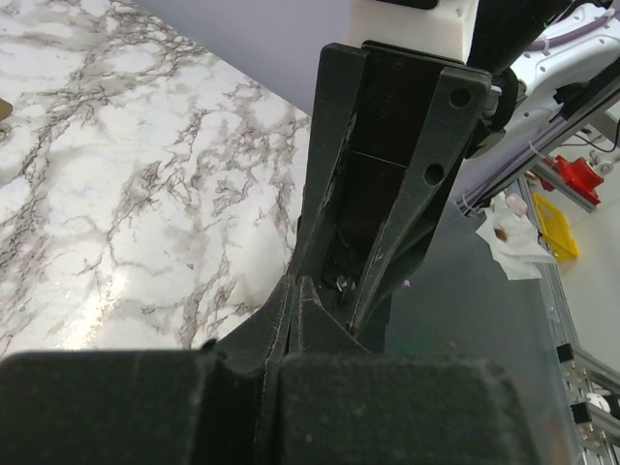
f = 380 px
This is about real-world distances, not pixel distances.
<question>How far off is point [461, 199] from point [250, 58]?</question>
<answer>0.518 m</answer>
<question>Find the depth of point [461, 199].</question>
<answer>0.820 m</answer>
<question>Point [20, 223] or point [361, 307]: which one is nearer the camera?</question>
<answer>point [361, 307]</answer>
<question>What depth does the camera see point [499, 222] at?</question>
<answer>0.828 m</answer>
